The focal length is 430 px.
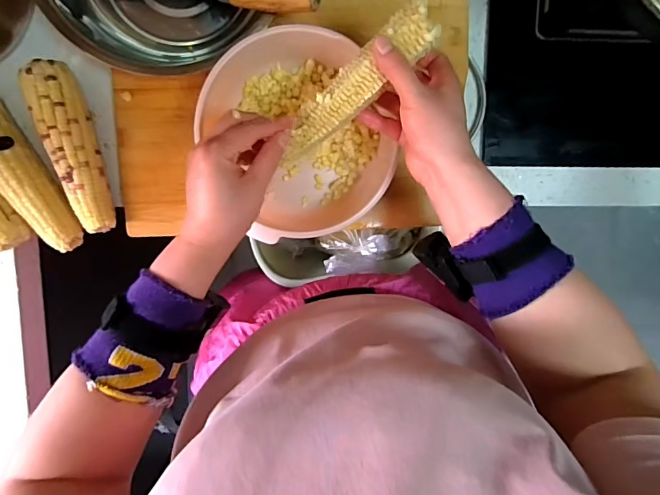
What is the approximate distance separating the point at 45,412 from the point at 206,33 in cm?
41.8

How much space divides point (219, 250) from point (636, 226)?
1657mm

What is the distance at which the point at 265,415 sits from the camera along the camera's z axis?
0.261 meters

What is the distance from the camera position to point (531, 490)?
0.197 meters

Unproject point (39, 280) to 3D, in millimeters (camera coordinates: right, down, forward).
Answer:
(-387, 44, 570)

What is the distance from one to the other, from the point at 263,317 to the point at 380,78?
279mm

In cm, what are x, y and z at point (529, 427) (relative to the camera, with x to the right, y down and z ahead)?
(10.7, 9.6, 23.0)

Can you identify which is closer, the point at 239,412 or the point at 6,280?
the point at 239,412

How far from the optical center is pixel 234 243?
361mm

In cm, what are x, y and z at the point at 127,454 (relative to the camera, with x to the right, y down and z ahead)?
(-15.8, 16.2, 33.5)

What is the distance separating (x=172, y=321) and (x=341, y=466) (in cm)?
18.6

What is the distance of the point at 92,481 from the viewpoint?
31.4 cm

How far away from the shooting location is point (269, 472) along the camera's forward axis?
8.99 inches

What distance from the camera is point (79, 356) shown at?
33.3 cm

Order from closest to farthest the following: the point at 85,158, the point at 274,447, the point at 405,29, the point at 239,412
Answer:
the point at 274,447 → the point at 239,412 → the point at 405,29 → the point at 85,158

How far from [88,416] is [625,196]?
0.651 m

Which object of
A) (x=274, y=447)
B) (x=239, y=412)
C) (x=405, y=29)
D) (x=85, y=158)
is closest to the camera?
(x=274, y=447)

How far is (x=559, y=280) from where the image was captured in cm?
33.4

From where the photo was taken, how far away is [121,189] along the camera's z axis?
518 millimetres

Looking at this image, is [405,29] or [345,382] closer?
[345,382]

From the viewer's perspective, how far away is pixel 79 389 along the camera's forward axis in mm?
327

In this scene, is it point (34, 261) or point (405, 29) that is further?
point (34, 261)

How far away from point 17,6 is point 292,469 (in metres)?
0.550
